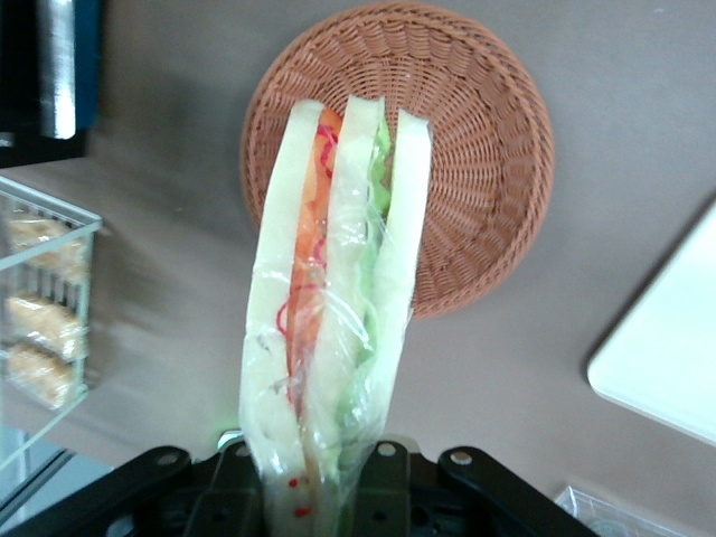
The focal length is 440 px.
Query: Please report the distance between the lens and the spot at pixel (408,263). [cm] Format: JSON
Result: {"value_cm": 13.2}
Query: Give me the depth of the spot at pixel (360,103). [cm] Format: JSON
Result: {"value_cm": 15.4}
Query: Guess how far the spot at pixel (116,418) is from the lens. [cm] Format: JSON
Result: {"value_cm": 70.0}
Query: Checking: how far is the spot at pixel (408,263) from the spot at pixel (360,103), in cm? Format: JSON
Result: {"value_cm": 6.4}
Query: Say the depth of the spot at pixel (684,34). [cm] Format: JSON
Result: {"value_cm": 36.6}
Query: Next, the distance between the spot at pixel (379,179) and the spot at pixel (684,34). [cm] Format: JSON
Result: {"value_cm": 38.9}
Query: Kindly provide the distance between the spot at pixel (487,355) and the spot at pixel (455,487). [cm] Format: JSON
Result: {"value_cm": 44.2}
